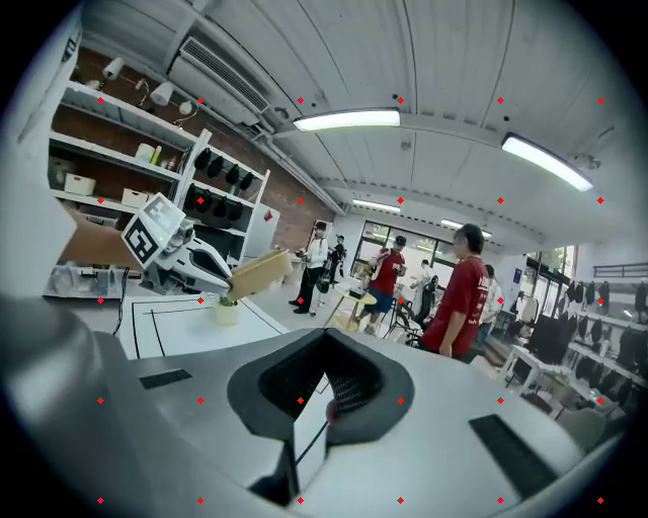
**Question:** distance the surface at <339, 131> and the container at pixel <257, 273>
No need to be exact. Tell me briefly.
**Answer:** The distance is about 2.6 metres.

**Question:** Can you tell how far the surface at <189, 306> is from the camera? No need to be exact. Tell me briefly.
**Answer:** 0.5 metres, roughly.

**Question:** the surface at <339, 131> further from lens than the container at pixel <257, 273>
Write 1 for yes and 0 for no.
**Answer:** 1

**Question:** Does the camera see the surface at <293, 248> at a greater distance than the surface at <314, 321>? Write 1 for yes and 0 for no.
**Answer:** 1

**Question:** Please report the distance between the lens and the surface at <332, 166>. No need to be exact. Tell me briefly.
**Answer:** 3.2 metres from the camera.

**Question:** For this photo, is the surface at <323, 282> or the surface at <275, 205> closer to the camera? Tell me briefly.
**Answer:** The surface at <323, 282>.

